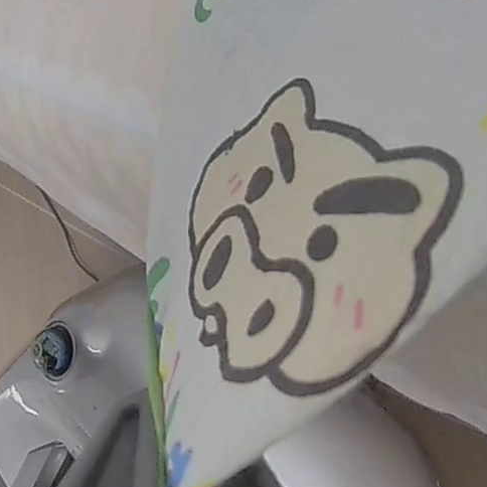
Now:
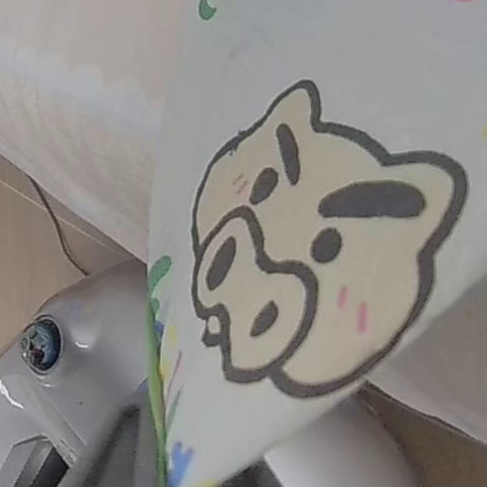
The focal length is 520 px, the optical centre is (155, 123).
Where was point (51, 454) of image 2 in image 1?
[67, 460]
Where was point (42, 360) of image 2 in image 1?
[55, 366]
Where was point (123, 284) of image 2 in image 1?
[130, 287]
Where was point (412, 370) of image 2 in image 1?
[419, 367]
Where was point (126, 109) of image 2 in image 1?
[130, 115]
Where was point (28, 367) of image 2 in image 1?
[41, 374]
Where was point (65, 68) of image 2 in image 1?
[69, 77]
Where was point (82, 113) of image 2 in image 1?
[86, 120]
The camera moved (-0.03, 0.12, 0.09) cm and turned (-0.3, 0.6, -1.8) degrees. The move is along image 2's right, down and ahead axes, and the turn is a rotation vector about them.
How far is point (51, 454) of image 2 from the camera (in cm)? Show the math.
In image 1: (67, 460)
Lens distortion: too large to triangulate
Estimated depth ≈ 43.6 cm
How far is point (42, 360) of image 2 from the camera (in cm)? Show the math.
In image 1: (55, 366)
Lens distortion: too large to triangulate
Estimated depth ≈ 42.2 cm
